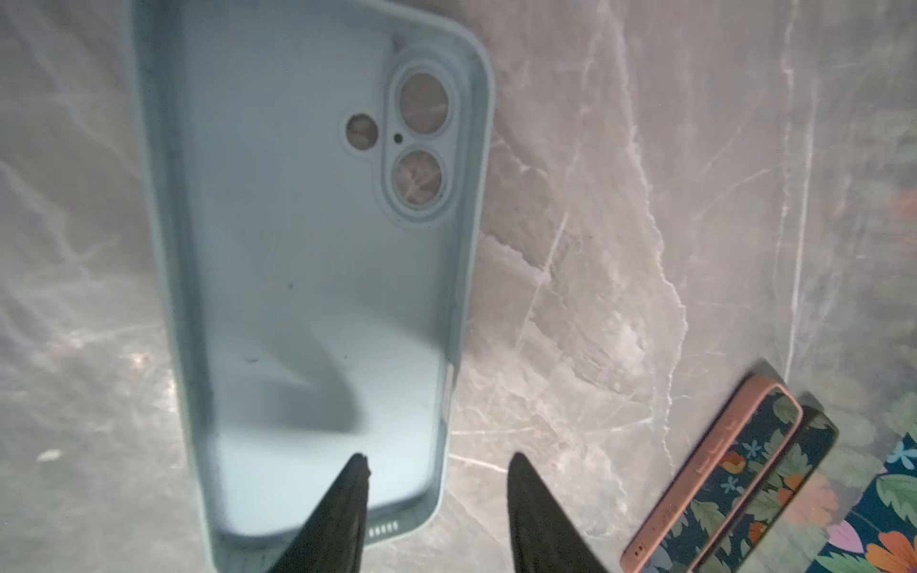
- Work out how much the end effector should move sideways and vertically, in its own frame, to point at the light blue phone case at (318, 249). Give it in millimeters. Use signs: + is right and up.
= [-32, 58]
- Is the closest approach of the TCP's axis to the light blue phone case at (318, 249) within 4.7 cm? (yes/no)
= no
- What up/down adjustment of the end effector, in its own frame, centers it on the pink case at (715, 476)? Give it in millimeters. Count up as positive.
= -99
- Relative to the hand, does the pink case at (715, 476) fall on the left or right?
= right
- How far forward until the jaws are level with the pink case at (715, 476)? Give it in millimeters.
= 66
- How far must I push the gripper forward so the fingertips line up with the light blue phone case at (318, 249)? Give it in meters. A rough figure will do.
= 0.02
